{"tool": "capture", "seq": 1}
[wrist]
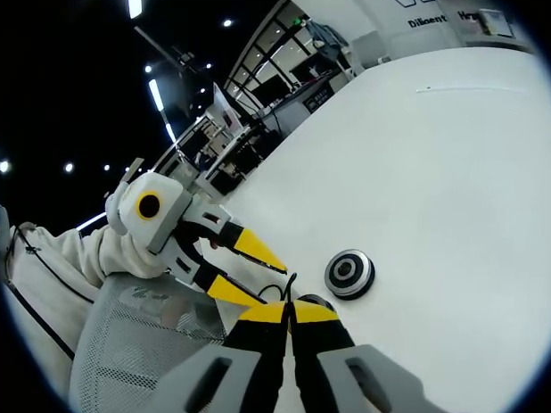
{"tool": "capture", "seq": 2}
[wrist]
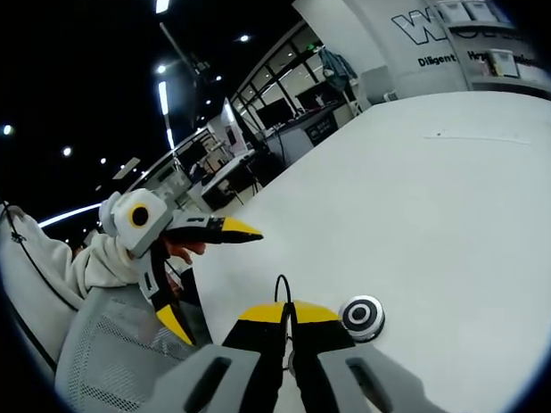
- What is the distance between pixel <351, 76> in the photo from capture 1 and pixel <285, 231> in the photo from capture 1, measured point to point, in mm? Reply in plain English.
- They're about 2422 mm apart.
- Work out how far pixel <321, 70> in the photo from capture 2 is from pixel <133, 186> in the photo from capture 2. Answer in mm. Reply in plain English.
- roughly 5261 mm
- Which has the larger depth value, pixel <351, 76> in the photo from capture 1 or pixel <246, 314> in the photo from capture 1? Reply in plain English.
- Pixel <351, 76> in the photo from capture 1 is deeper.
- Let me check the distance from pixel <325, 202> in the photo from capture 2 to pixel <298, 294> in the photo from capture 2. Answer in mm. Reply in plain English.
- Just about 194 mm.
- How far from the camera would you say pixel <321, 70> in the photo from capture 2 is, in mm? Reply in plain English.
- Roughly 2752 mm from the viewpoint.
